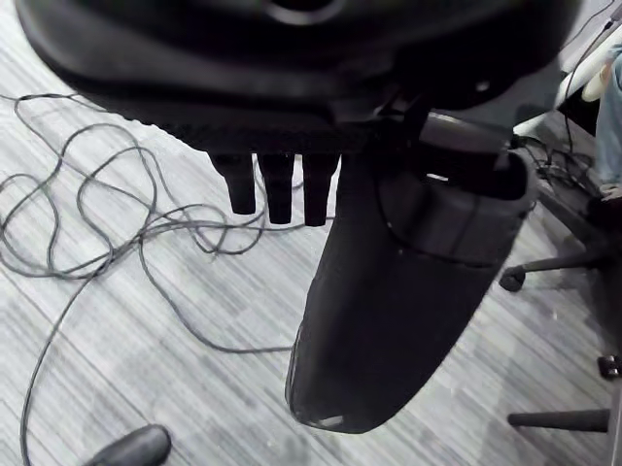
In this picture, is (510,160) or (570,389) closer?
(510,160)

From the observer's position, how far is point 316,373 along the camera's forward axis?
3.88 inches

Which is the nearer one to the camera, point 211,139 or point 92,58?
point 92,58

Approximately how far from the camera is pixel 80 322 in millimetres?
568

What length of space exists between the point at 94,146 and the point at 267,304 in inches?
23.15

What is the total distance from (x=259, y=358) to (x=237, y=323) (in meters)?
0.090

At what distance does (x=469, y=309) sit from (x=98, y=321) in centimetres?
71.0

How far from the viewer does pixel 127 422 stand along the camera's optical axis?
0.526m

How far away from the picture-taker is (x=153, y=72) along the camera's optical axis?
0.048m

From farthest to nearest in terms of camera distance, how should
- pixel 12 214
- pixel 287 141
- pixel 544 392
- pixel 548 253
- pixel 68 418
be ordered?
pixel 548 253 → pixel 544 392 → pixel 12 214 → pixel 68 418 → pixel 287 141

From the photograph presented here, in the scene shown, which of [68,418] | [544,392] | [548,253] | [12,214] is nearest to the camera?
[68,418]

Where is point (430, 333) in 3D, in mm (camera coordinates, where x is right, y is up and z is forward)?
(28, -25, 82)

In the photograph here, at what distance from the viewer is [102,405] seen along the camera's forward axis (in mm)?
526

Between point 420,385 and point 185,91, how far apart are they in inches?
3.96

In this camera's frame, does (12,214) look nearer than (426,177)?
No

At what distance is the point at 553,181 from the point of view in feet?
3.457

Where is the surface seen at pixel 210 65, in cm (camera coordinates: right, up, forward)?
(-1.9, 2.8, 4.7)

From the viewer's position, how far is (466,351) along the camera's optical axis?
2.639 feet

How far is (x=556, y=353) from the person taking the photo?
2.966ft

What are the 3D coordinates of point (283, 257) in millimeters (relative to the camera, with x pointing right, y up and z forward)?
(-113, -36, 765)

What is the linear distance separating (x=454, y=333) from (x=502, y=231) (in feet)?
0.109

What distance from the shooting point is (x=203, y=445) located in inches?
21.54

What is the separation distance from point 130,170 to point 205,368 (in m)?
0.518
